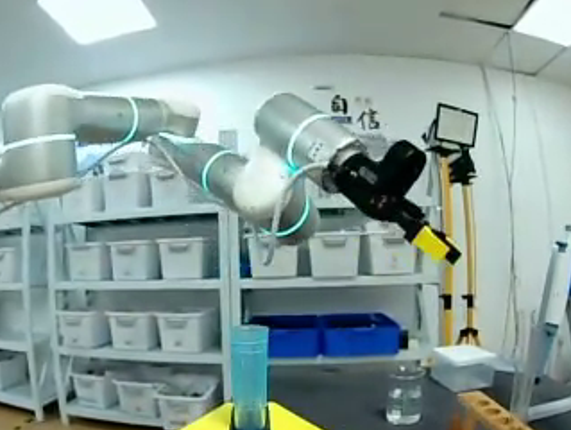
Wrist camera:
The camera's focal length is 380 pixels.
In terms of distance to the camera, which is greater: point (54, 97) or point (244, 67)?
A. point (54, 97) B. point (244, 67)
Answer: B
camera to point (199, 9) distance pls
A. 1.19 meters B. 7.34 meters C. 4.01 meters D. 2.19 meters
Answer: D
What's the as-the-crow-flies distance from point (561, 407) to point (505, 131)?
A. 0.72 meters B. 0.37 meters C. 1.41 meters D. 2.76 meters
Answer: D
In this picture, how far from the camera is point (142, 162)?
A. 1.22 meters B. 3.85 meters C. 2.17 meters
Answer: C
